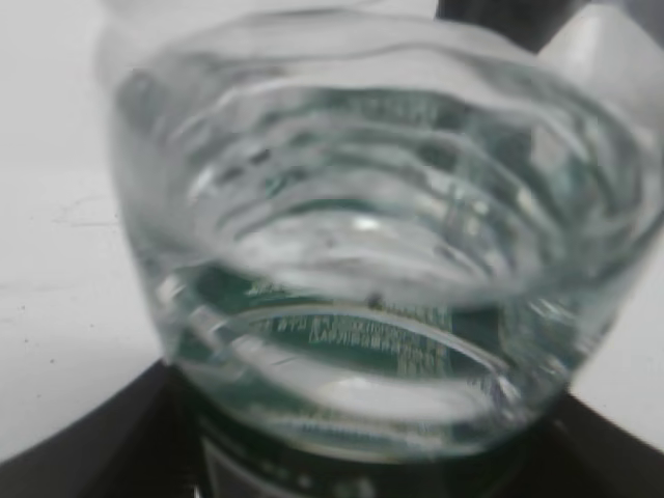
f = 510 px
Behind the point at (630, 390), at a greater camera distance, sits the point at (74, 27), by 17.2 centimetres.
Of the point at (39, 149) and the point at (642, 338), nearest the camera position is the point at (642, 338).
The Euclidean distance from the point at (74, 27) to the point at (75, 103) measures 9.1 centimetres.
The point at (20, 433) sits 13.9 centimetres from the camera.
